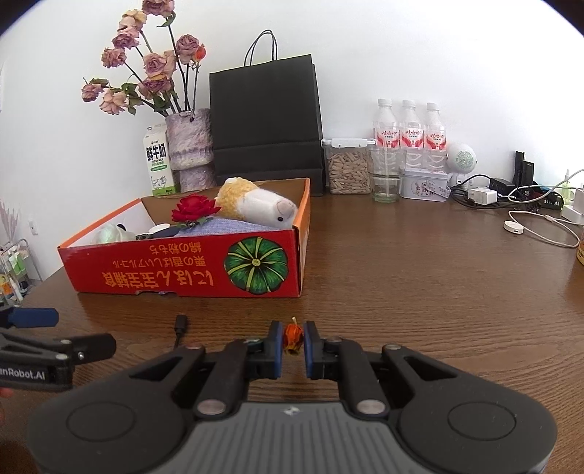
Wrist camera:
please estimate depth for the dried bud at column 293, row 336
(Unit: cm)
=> Roughly 13.0 centimetres.
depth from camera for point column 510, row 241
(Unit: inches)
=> The camera is 13.0 inches from point column 510, row 241.
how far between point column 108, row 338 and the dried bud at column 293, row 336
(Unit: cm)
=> Estimated: 12.6 centimetres.
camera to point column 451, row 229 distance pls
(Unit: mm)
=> It's about 381 millimetres away.
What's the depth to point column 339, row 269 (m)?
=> I'd say 0.302 metres.
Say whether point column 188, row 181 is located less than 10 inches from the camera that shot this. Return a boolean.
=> False
